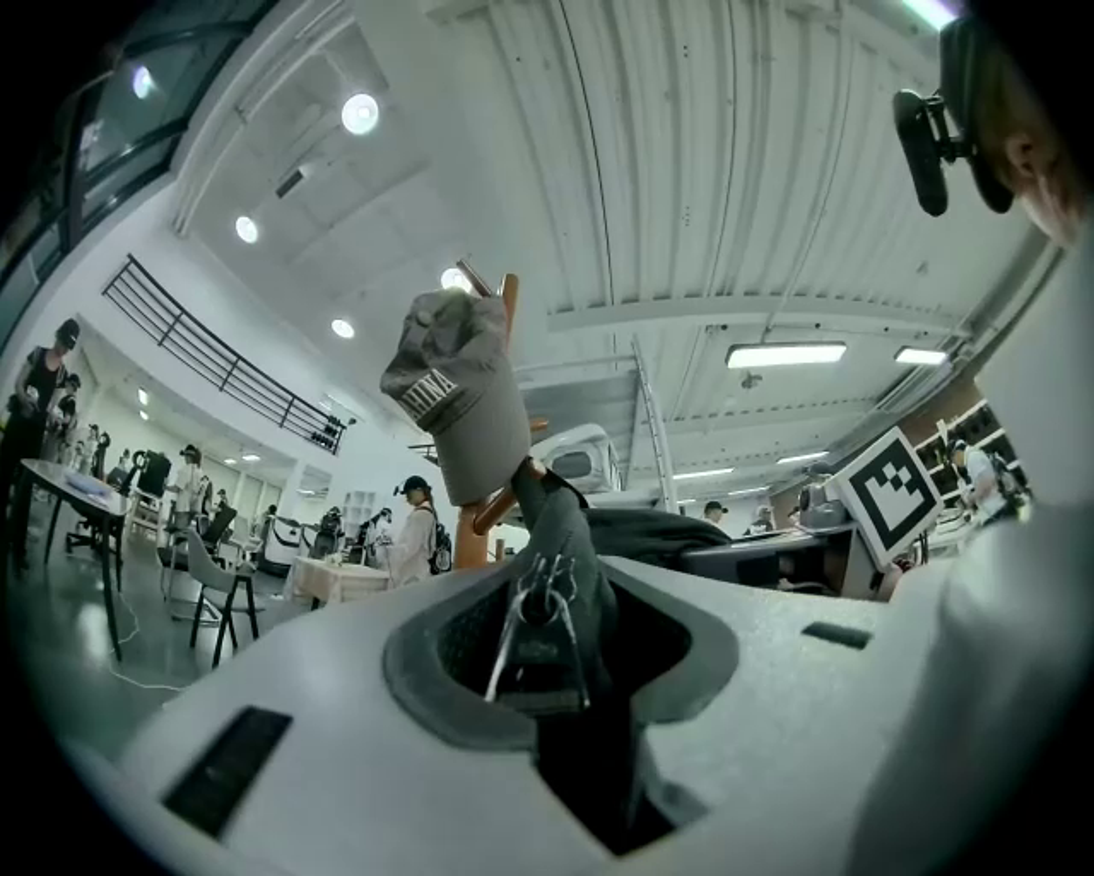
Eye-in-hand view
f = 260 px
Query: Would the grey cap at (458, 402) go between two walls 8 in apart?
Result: Yes.
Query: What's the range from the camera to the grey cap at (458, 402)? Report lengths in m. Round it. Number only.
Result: 0.21
